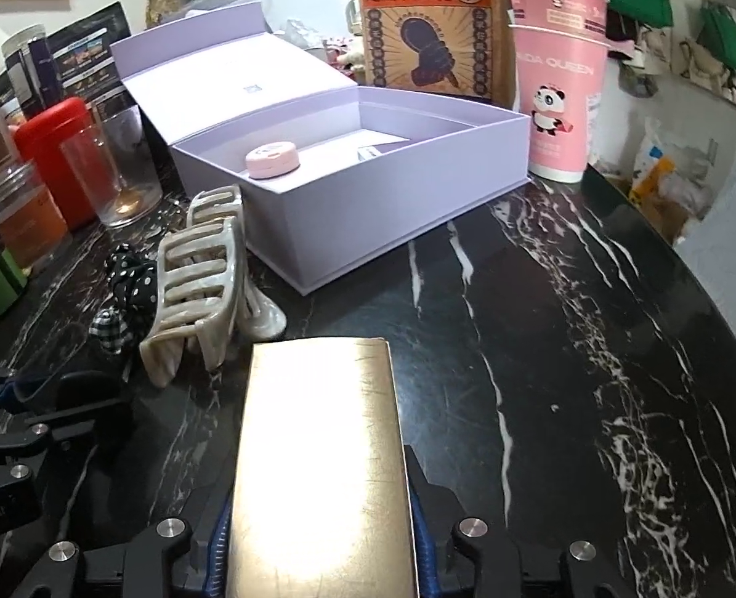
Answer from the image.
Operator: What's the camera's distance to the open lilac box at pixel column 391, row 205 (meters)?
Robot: 0.209
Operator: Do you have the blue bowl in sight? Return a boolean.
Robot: False
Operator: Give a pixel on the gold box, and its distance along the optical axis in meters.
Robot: column 324, row 488, 0.083 metres
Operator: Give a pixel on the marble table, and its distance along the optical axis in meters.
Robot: column 606, row 334, 0.163 metres
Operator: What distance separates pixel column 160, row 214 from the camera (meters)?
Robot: 0.322
